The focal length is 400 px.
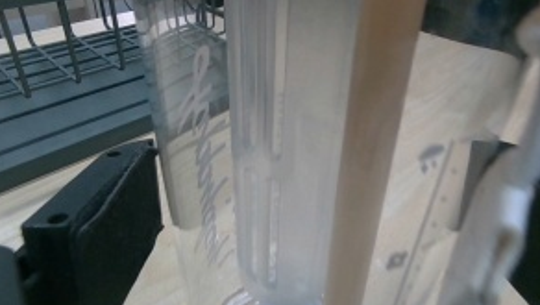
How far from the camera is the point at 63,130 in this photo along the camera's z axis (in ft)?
0.850

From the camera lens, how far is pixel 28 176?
23.9 cm

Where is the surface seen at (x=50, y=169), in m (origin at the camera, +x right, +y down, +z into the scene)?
(-0.132, 0.010, 0.246)

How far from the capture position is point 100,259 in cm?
7.2

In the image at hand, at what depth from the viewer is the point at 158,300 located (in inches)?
7.46

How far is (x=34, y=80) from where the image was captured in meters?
0.292

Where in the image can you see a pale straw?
(363,178)

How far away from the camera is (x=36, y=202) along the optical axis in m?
0.230

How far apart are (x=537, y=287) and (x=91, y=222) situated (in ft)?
0.265

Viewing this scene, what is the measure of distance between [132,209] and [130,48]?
11.62 inches

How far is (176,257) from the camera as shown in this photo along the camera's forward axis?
0.685ft

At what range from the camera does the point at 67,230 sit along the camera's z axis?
0.065 m

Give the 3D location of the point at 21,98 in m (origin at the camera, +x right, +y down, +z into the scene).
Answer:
(-0.166, -0.036, 0.271)

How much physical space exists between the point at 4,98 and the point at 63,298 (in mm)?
252
